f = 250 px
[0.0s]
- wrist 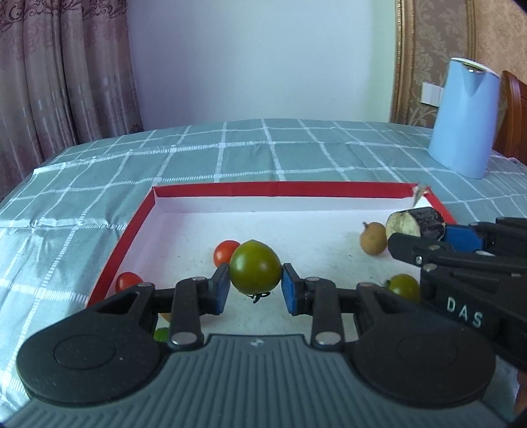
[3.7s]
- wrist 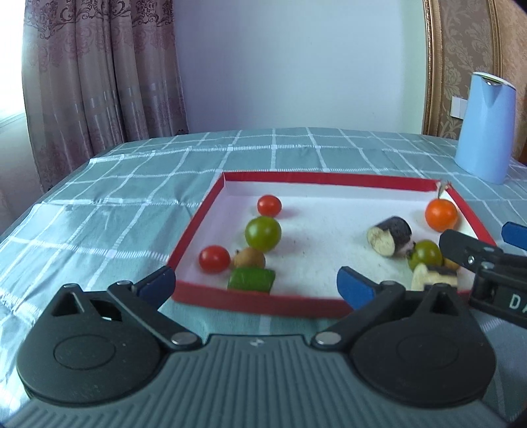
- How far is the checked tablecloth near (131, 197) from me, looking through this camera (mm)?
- approx. 354 millimeters
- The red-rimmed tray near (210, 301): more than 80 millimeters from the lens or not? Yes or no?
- yes
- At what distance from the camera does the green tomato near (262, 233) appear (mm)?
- approx. 224 millimeters
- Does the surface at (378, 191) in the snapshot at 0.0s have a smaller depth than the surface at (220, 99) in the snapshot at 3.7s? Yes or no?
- yes
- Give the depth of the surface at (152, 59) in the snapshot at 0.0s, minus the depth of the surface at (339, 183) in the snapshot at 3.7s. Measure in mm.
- 660 millimeters
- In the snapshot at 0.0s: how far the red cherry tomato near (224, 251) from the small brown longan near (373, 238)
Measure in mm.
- approx. 130 millimeters
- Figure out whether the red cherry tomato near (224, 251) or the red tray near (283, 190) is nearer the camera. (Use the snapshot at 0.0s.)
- the red cherry tomato
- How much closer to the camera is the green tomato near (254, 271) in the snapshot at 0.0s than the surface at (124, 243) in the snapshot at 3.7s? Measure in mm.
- 122 millimeters
